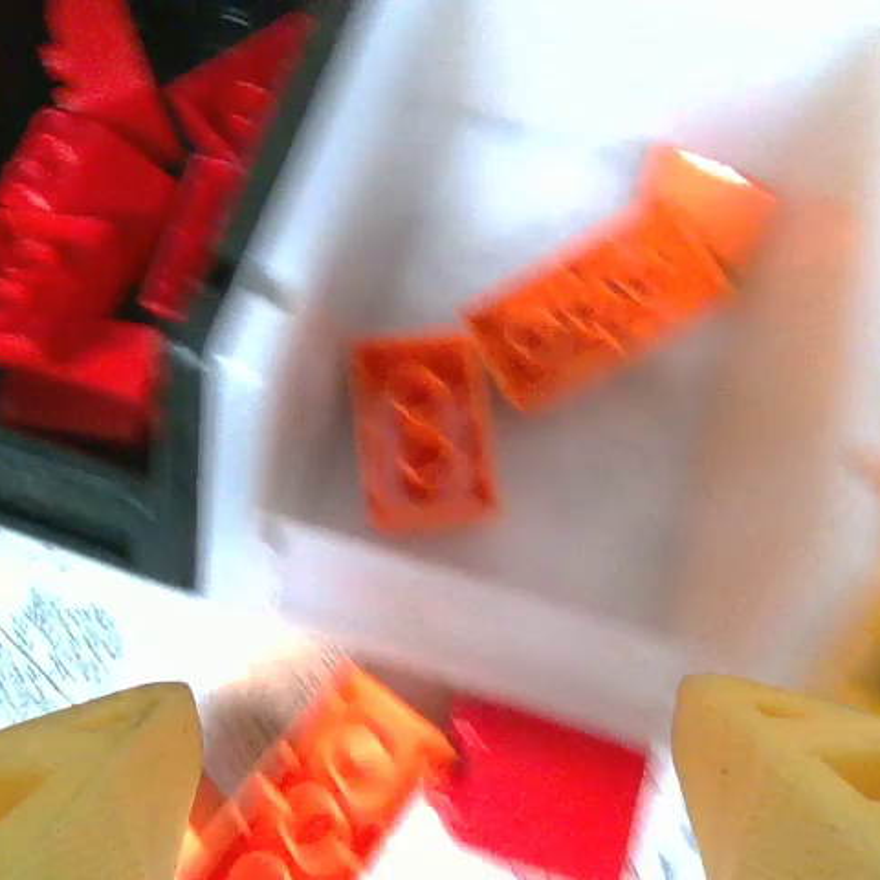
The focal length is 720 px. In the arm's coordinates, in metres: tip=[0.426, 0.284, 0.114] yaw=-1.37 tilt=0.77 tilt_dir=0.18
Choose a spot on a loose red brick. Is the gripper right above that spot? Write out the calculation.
Loose red brick: pixel (545, 791)
Going straight down, the gripper lands at: (429, 698)
Gap right in the picture ≈ 0.024 m
Gap up in the picture ≈ -0.018 m
Picture right, in the arm's axes = (cos(yaw), sin(yaw)) = (cos(-1.37), sin(-1.37)) = (0.199, -0.980)
Picture up, in the arm's axes = (-sin(yaw), cos(yaw)) = (0.980, 0.199)
Move = gap right · picture right + gap up · picture up = 0.024 · (0.199, -0.980) + (-0.018) · (0.980, 0.199) = (-0.013, -0.027) m
Goal = tip + move = (0.426, 0.284) + (-0.013, -0.027) = (0.413, 0.257) m
Distance to move = √((-0.013)² + (-0.027)²) = 0.030 m
Lined up (within 0.02 m)? 0.030 ≥ 0.02, so no
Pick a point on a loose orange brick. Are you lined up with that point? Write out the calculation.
Loose orange brick: pixel (325, 780)
Going straight down, the gripper lands at: (429, 698)
Gap right in the picture ≈ -0.024 m
Gap up in the picture ≈ -0.016 m
Picture right, in the arm's axes = (cos(yaw), sin(yaw)) = (cos(-1.37), sin(-1.37)) = (0.199, -0.980)
Picture up, in the arm's axes = (-sin(yaw), cos(yaw)) = (0.980, 0.199)
Move = gap right · picture right + gap up · picture up = -0.024 · (0.199, -0.980) + (-0.016) · (0.980, 0.199) = (-0.020, 0.020) m
Goal = tip + move = (0.426, 0.284) + (-0.020, 0.020) = (0.406, 0.304) m
Distance to move = √((-0.020)² + 0.020²) = 0.028 m
Lined up (within 0.02 m)? 0.028 ≥ 0.02, so no
